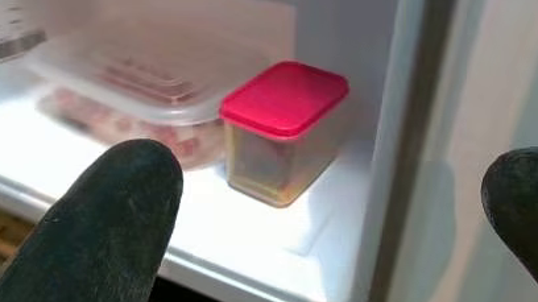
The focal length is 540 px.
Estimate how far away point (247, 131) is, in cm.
34.2
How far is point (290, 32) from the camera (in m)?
0.444
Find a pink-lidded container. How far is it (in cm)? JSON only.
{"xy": [285, 116], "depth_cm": 33.8}
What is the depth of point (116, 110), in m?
0.375
